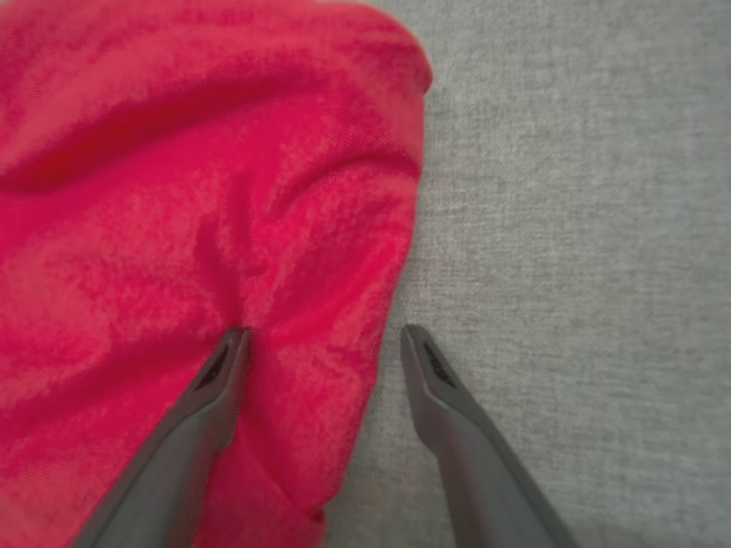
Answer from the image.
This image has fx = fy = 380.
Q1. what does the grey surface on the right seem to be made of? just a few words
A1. woven fabric

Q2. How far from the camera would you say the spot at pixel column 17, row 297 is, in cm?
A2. 10.5 centimetres.

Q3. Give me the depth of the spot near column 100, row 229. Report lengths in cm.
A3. 10.4 centimetres.

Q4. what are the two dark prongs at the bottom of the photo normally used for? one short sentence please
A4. they're gripper fingers, used to grab and hold things.

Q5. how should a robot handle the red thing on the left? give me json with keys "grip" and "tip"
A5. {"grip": "pinch a fold or the edge gently but firmly", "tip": "it's soft and floppy, so lift slowly and expect it to droop"}

